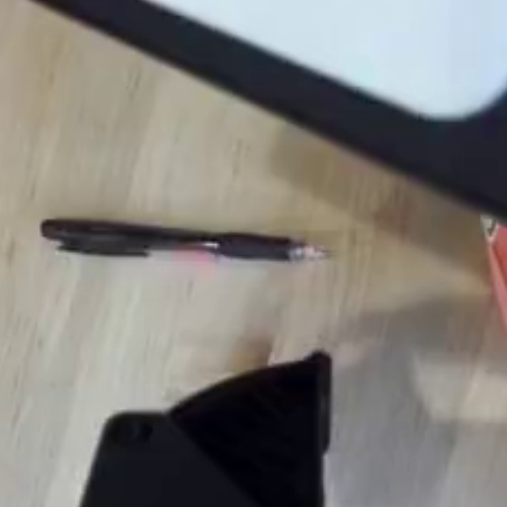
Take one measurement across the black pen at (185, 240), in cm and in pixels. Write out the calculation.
Real span: about 13.3 cm
Edge pixels: (42, 236), (310, 244)
Span in pixels = sqrt((310 - 42)^2 + (244 - 236)^2) = 268 px
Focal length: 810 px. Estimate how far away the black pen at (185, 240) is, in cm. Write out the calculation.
Depth = focal length * real span / span in pixels = 810 * 13.3 / 268 = 40.2 cm
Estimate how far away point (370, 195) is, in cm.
36.6
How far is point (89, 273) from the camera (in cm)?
39.6
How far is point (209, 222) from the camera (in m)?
0.38
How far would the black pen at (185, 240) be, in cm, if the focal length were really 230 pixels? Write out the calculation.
Depth = focal length * real span / span in pixels = 230 * 13.3 / 268 = 11.4 cm
